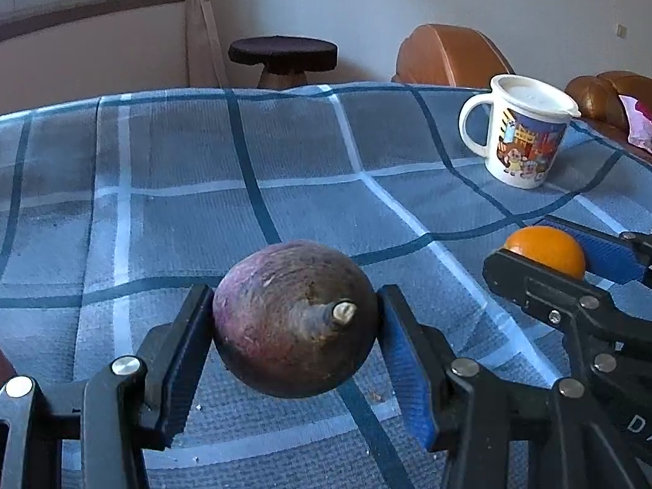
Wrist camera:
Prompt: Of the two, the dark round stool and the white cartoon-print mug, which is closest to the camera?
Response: white cartoon-print mug

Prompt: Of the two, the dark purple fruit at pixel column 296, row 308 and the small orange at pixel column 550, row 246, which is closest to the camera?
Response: dark purple fruit

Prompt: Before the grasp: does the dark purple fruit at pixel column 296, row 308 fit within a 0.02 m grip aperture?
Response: no

